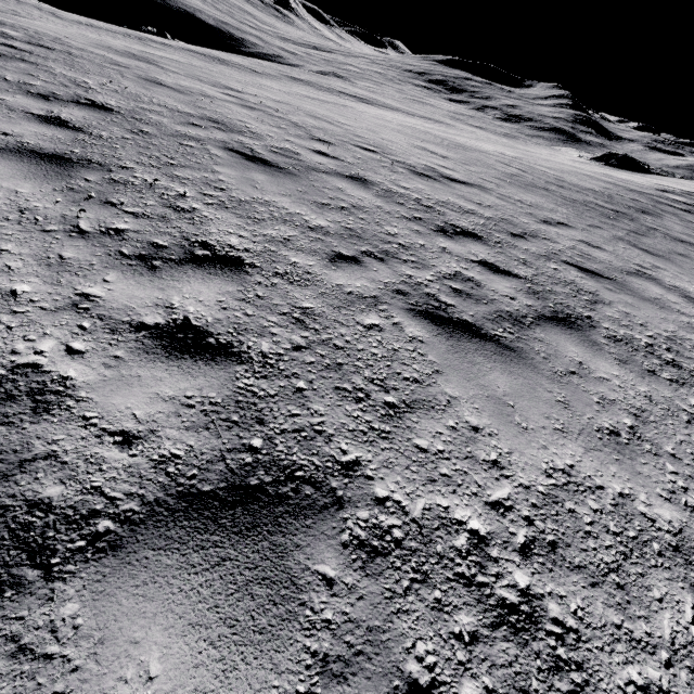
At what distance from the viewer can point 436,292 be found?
3.79m

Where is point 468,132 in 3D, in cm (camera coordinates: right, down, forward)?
(1633, -2866, 4644)

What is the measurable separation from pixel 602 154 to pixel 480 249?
7191cm

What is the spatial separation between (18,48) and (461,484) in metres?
9.96

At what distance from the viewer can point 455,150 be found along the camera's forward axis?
1276 cm

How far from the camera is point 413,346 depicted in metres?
2.94

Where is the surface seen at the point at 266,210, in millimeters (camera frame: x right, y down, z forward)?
(-951, -1602, 4086)

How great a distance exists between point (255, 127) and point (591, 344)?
6819mm

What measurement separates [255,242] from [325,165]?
353cm

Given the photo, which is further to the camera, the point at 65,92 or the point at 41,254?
the point at 65,92

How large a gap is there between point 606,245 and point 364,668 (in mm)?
9203

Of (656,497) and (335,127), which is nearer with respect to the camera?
(656,497)

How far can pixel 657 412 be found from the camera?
10.7 ft

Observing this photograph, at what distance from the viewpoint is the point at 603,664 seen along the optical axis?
158 cm

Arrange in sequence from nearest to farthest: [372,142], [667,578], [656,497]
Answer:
[667,578]
[656,497]
[372,142]

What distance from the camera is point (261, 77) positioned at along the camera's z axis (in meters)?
37.4

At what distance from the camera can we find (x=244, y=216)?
3824 mm

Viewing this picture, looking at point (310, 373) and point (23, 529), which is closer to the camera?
point (23, 529)

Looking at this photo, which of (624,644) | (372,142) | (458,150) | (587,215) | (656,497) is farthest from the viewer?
(458,150)

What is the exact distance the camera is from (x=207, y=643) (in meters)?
1.26

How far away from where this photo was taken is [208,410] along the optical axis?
1958 millimetres

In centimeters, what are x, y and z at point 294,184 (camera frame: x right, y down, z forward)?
(-76, -233, 498)

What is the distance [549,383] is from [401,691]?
2.59 meters
